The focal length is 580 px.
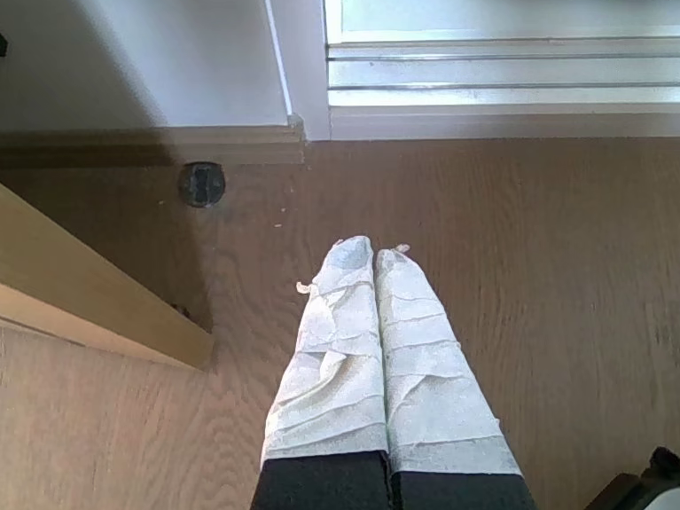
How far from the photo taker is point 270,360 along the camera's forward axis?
2.275 feet

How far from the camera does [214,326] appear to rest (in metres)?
0.707

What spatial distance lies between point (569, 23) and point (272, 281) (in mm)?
493

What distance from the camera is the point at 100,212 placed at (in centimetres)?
75.6

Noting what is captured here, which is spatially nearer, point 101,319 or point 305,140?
point 101,319

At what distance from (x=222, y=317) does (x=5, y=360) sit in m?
0.278

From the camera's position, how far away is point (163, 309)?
1.618 ft

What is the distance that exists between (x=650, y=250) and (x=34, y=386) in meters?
0.783

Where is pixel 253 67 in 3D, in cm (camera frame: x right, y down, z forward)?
(-9.1, -19.4, 60.7)

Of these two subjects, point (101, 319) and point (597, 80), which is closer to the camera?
point (101, 319)

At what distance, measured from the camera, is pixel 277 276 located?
28.64 inches

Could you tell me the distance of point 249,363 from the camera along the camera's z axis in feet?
2.272

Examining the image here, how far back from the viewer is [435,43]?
0.745 m

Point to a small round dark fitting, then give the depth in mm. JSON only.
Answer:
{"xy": [203, 183], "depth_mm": 761}

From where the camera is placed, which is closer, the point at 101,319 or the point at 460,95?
the point at 101,319

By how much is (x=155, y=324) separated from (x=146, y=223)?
0.299 metres

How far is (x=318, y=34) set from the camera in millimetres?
577

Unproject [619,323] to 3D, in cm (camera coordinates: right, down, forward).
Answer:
(33.7, 8.3, 70.7)
